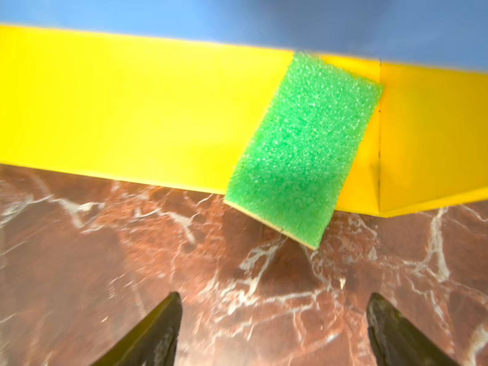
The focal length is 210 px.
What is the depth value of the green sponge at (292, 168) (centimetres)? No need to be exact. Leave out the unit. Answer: 13
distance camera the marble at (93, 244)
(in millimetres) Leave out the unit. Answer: 155
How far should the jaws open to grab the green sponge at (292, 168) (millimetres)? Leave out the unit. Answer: 65
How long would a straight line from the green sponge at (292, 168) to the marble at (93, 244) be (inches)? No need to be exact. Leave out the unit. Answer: 6
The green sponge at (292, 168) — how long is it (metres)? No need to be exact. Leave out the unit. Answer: 0.12
